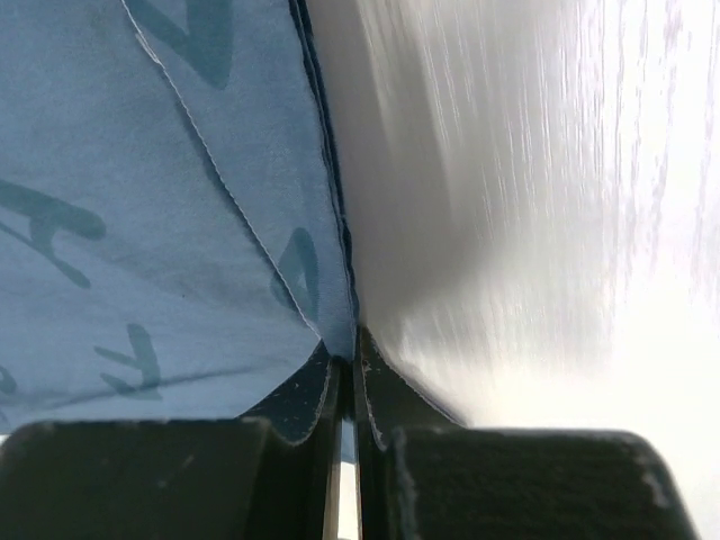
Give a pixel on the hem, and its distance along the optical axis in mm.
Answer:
(233, 197), 127 mm

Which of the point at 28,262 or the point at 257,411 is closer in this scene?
the point at 257,411

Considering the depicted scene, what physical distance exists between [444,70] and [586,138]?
0.03 metres

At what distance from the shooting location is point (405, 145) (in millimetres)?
103

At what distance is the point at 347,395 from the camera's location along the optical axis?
4.01 inches

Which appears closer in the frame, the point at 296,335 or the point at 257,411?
the point at 257,411

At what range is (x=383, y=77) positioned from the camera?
0.10 meters

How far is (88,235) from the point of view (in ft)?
0.50

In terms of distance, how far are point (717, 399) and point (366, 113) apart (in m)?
0.12

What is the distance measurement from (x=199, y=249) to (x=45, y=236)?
6.6 cm

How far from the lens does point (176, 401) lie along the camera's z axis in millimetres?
210

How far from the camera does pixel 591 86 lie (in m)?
0.09

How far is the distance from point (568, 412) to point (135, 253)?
0.15 metres

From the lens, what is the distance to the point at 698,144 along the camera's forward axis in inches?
3.38

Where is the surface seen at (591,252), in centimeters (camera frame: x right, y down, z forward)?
(5.6, -0.5, 10.6)

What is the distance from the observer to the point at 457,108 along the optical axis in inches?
3.72

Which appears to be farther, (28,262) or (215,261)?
(28,262)

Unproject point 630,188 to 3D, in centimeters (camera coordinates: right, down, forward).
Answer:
(5.9, -1.8, 9.4)
